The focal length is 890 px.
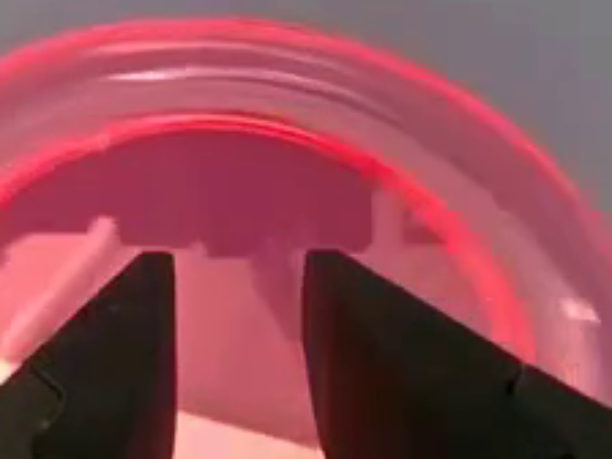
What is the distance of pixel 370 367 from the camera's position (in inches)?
3.30

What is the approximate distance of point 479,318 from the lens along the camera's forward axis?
17.1cm

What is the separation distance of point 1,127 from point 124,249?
32mm

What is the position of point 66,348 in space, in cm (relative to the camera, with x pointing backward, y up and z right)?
(-7.5, -1.0, -2.1)

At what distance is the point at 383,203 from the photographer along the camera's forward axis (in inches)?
6.45

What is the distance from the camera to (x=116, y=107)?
154mm

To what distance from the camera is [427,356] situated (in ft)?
0.259

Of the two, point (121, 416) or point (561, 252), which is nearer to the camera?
point (121, 416)

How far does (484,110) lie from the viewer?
158mm

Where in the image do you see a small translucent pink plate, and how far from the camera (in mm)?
(211, 189), 162 mm

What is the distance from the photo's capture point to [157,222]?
0.163m

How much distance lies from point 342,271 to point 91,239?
7.8cm

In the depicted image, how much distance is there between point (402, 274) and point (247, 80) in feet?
0.149

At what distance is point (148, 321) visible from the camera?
0.274 ft

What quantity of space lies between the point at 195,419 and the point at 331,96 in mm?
68

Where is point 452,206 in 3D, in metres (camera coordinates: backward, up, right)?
(-0.165, 0.005, 0.025)

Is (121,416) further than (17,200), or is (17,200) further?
(17,200)
